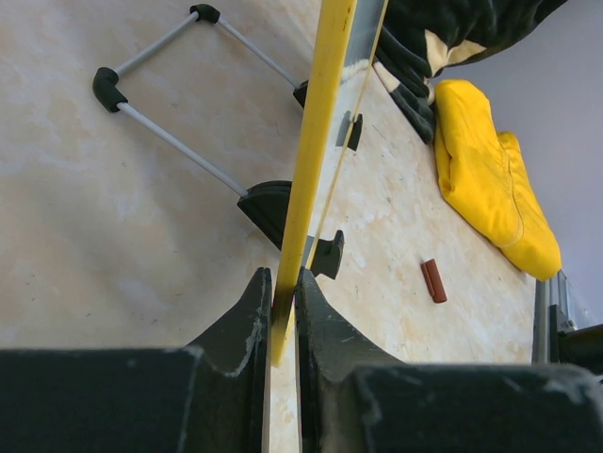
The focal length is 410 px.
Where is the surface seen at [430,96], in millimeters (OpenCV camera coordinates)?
(192, -194, 616)

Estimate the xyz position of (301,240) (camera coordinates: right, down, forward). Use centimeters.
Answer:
(0.0, 0.4, 11.9)

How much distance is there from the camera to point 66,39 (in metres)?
0.210

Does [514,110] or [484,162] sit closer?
[484,162]

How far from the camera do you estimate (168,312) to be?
0.185m

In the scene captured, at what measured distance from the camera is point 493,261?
0.557 m

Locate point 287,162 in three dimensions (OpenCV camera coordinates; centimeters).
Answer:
(-1.1, -4.8, 30.8)

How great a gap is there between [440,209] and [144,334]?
0.413m

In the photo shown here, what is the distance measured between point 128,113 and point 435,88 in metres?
0.539

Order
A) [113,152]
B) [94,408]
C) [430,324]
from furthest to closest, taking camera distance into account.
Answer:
[430,324] → [113,152] → [94,408]

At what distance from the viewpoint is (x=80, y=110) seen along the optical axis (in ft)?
0.648

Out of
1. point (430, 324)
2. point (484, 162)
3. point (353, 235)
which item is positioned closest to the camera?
point (353, 235)

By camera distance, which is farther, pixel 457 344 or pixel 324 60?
pixel 457 344

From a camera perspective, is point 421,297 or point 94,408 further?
point 421,297

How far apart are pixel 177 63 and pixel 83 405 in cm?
26.8

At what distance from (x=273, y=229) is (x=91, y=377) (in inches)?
7.49

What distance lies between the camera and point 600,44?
0.693 metres

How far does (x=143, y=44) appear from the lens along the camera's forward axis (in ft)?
0.823

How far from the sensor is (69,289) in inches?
6.24

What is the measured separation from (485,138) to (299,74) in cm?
37.0

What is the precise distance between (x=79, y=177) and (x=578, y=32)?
0.827m

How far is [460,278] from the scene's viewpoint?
451mm

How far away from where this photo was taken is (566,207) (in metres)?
0.803
